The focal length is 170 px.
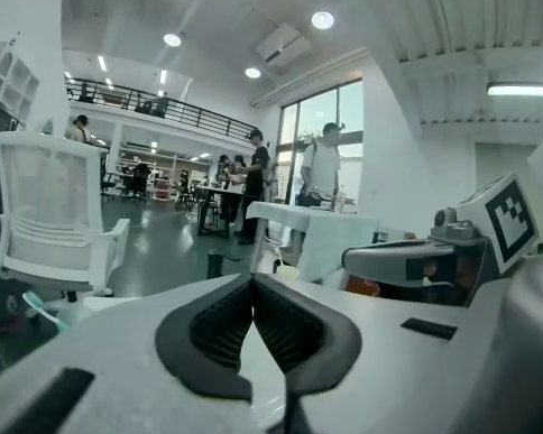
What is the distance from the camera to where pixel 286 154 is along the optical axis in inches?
231.98

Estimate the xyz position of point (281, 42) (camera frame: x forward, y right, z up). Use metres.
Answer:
(3.381, 0.440, 4.944)

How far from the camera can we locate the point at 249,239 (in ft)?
9.074

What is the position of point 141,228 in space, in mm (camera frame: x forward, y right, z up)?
(2246, -2013, -238)

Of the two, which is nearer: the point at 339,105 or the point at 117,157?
the point at 117,157

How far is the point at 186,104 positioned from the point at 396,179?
6.646 metres

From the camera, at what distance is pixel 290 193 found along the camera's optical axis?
5.823m

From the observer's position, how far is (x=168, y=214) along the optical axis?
133.36 inches

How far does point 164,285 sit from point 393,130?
15.927 feet

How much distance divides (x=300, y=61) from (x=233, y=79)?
258.0cm

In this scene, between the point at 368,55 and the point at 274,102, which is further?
the point at 274,102

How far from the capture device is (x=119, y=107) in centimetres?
333.3

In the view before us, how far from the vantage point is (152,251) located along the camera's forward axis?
65.54 inches

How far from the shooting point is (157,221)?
2.774 m

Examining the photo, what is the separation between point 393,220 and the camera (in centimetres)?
344.8

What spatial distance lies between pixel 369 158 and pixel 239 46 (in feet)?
16.952

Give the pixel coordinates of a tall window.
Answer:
(295,125)
